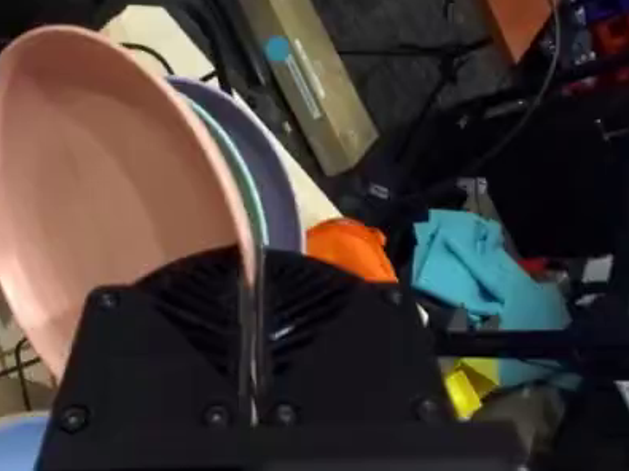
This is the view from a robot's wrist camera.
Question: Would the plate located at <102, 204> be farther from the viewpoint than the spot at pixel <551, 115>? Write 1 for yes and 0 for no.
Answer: 0

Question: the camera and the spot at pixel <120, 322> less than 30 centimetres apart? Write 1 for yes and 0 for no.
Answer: 1

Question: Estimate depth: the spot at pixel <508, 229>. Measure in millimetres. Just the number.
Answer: 2408

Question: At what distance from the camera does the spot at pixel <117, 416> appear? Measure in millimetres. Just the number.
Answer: 121

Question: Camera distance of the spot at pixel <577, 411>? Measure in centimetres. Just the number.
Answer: 188.7

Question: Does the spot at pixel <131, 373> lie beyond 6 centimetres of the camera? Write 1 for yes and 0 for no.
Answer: 1

